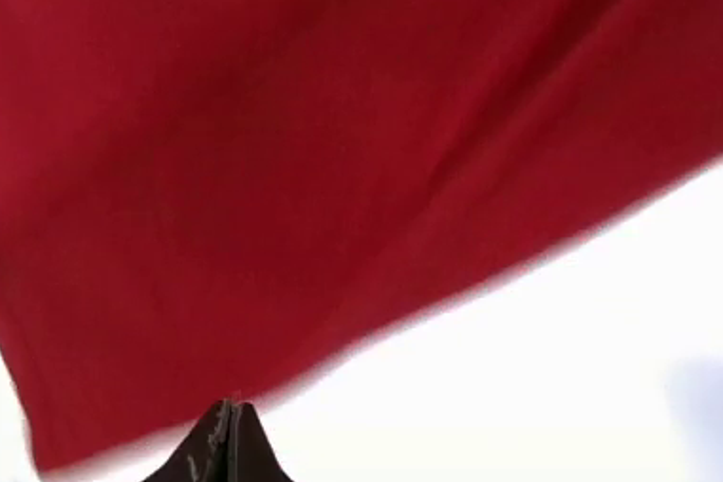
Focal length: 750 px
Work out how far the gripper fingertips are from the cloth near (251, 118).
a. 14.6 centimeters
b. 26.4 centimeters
a
